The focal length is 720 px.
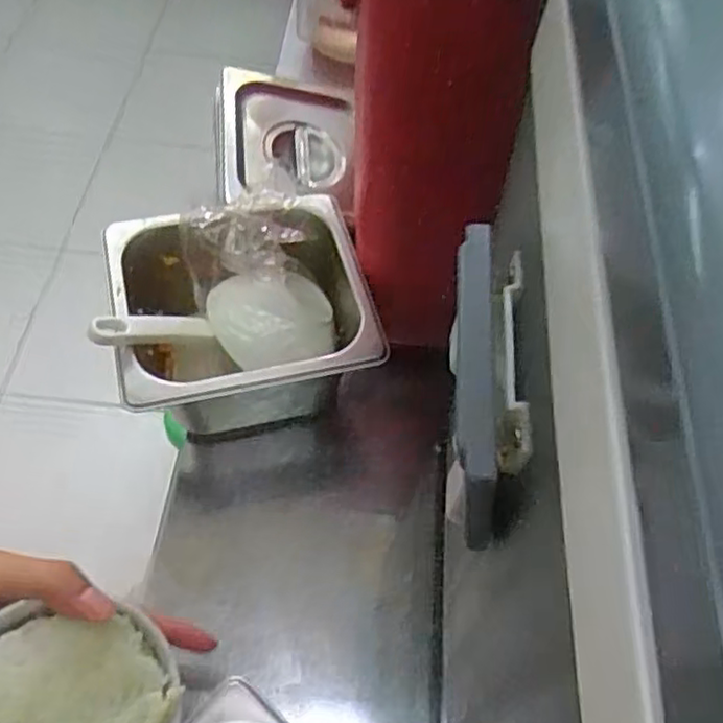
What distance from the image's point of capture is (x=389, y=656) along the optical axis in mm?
662

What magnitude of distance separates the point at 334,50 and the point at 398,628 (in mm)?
616

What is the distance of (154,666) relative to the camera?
324 mm

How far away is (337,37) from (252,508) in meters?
0.513

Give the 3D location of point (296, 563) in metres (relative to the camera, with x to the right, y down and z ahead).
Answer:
(-0.060, 0.186, 0.661)

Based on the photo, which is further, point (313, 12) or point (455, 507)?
point (313, 12)

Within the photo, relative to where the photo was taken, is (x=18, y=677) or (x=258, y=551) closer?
(x=18, y=677)

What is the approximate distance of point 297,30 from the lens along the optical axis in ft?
2.625

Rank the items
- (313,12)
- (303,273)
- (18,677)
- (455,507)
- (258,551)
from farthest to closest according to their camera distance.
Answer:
(313,12) → (258,551) → (303,273) → (18,677) → (455,507)

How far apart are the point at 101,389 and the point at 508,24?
1.687m

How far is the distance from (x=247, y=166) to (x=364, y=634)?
461mm

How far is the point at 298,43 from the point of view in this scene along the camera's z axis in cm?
80.3

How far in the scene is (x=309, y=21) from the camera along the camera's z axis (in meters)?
0.787

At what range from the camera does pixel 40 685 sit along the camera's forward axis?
30.8cm

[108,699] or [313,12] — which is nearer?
[108,699]

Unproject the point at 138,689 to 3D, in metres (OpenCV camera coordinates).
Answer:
(-0.099, 0.146, 0.320)

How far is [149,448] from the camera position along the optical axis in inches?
61.43

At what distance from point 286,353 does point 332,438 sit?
148 millimetres

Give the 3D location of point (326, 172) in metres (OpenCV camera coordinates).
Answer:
(-0.033, -0.177, 0.673)

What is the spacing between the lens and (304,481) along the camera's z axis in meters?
0.626

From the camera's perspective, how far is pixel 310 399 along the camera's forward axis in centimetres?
51.1

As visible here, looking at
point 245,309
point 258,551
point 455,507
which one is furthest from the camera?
point 258,551

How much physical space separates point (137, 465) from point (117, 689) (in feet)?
4.327
